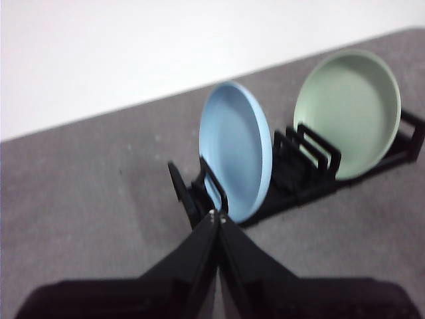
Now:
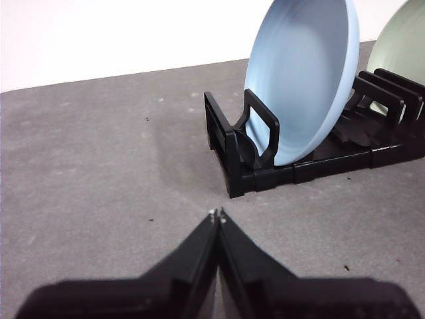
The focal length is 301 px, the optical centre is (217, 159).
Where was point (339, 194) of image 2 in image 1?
[276, 235]
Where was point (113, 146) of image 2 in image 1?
[97, 207]
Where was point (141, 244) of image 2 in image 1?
hidden
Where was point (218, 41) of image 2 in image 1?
[171, 76]
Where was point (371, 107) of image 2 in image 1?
[299, 149]
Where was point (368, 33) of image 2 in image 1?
[303, 50]
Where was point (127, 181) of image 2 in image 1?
[116, 243]
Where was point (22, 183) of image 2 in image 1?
[28, 255]
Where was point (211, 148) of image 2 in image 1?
[179, 200]
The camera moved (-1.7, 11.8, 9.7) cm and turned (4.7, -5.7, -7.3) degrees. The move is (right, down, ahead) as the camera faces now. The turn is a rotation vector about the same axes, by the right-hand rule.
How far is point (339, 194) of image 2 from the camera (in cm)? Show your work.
Same point in image 1: (276, 235)
Lens distortion: small
Corrected for the turn = (276, 235) rotated by (-4.7, 5.7, 7.3) degrees = (297, 273)
Disparity in y = 273 − 194 = 79 px
Pixels from centre = 273 − 159 = 114 px
Depth = (focal length × move down − pixels from centre × move ahead) ÷ disparity = (301 × 11.8 − 114 × 9.7) ÷ 79 = (3551.8 − 1105.8) ÷ 79 = 2446 ÷ 79 = 31.0 cm
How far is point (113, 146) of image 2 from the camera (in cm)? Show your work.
Same point in image 1: (97, 207)
Lens distortion: small
Corrected for the turn = (97, 207) rotated by (-4.7, 5.7, 7.3) degrees = (123, 217)
Disparity in y = 217 − 146 = 71 px
Pixels from centre = 217 − 159 = 58 px
Depth = (focal length × move down − pixels from centre × move ahead) ÷ disparity = (301 × 11.8 − 58 × 9.7) ÷ 71 = (3551.8 − 562.6) ÷ 71 = 2989.2 ÷ 71 = 42.1 cm
